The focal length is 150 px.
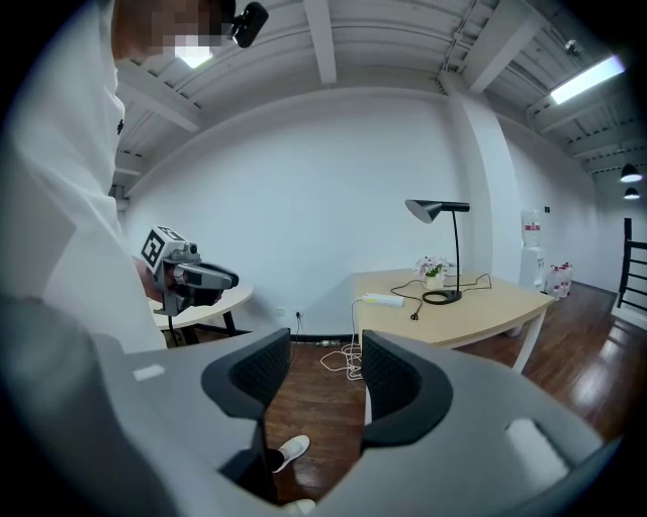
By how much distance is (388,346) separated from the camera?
0.069 m

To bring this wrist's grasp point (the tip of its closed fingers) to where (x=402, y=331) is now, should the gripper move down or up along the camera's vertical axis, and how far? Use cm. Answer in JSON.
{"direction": "down", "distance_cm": 20.9}

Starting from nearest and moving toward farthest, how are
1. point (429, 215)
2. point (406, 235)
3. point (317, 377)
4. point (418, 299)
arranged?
1. point (429, 215)
2. point (418, 299)
3. point (317, 377)
4. point (406, 235)

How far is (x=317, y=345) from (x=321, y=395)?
0.607 meters

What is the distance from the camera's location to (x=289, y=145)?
1.306m

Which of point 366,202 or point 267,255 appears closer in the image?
point 366,202

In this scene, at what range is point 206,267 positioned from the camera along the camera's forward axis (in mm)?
259

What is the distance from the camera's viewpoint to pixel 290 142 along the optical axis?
1.300 metres

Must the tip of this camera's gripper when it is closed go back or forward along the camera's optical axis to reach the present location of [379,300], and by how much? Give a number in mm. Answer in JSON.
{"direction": "forward", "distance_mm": 593}

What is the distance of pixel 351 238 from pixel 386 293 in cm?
65.7

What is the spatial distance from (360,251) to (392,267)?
0.334 meters

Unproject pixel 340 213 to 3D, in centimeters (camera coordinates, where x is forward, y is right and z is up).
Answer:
(133.7, 13.7, 38.6)

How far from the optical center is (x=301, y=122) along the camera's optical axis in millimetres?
1251

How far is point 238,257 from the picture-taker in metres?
1.560

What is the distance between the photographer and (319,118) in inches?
48.03

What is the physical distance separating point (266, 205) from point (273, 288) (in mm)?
857

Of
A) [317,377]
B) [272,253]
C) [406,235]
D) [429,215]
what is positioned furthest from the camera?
[272,253]

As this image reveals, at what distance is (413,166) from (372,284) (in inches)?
45.08

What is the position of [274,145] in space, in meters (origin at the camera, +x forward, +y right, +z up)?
(1.326, -0.518, 1.138)

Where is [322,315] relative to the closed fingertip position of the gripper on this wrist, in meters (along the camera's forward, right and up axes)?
(1.401, -0.013, -0.556)

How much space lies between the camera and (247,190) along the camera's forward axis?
1.433 m

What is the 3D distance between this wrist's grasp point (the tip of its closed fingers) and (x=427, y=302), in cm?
74.9

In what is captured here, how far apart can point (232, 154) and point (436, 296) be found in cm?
225.8

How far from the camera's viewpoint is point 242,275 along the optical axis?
1.585 meters

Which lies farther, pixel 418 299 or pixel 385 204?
pixel 385 204

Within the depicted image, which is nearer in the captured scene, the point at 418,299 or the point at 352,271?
the point at 418,299

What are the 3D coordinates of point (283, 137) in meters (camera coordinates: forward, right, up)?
(1.301, -0.423, 1.215)
